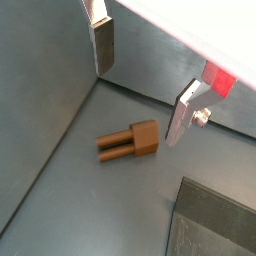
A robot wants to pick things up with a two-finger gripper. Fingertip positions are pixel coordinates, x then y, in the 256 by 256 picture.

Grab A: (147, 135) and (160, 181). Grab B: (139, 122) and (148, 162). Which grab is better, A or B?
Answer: B

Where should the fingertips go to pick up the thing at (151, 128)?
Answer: [[125, 122], [136, 168]]

